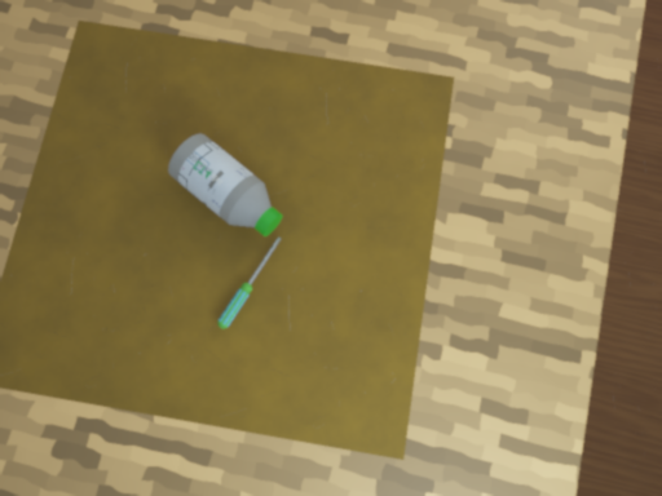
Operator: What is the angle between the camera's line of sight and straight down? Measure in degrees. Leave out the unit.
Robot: 12
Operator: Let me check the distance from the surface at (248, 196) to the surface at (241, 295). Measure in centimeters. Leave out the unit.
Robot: 10.6
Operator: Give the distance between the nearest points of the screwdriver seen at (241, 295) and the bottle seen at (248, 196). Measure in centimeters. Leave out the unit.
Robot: 1.0
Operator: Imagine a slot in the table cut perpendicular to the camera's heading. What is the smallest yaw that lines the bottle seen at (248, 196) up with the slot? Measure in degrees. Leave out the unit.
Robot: 40
